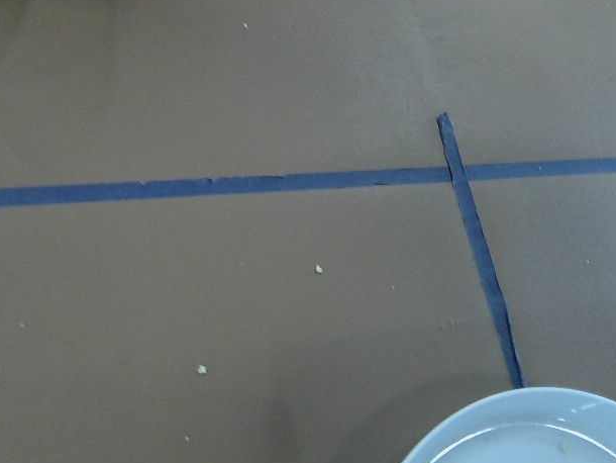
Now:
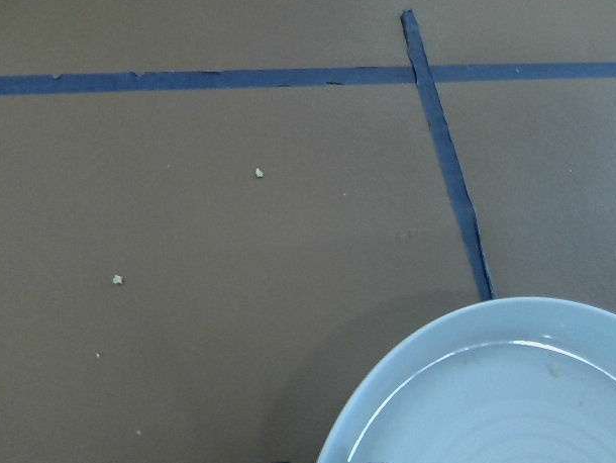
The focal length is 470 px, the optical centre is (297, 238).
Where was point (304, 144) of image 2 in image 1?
[356, 241]
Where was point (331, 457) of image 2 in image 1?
out of view
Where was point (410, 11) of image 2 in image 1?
[445, 114]
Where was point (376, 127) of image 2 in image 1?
[418, 225]
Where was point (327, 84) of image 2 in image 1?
[375, 185]
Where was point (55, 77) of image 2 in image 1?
[143, 184]
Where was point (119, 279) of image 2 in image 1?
[203, 369]
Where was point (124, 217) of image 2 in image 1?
[206, 312]
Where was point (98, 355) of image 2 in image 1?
[187, 438]
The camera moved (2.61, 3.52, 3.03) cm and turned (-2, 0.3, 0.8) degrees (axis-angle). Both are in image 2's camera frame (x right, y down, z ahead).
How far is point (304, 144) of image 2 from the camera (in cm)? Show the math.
Match in image 1: (356, 241)
Lens distortion: small
Corrected for the turn = (356, 241) rotated by (2, -0.3, -0.8) degrees = (353, 224)
Shift in y = 224 - 144 = 80 px
Pixels from centre = 224 - 238 = -14 px
Depth = (focal length * move down - pixels from centre * move ahead) / shift = (470 * 3.52 - (-14) * 3.03) / 80 = (1654.4 - (-42.42)) / 80 = 1696.82 / 80 = 21.2 cm
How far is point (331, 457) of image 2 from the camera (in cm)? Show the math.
Match in image 1: out of view, so can't triangulate
Depth: about 15.6 cm
